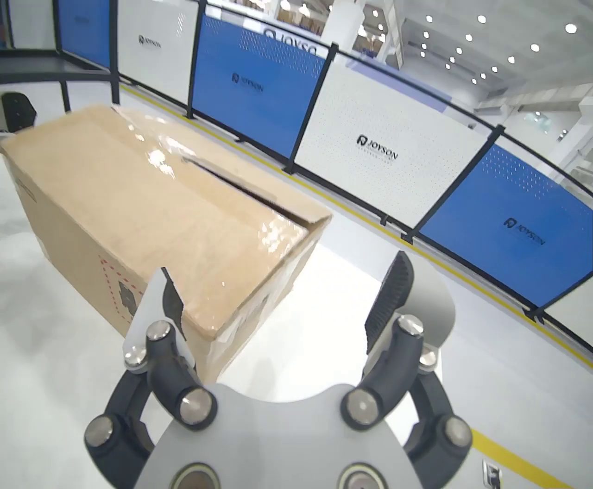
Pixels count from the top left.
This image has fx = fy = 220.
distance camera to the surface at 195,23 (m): 2.14
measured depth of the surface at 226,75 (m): 2.34
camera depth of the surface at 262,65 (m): 2.17
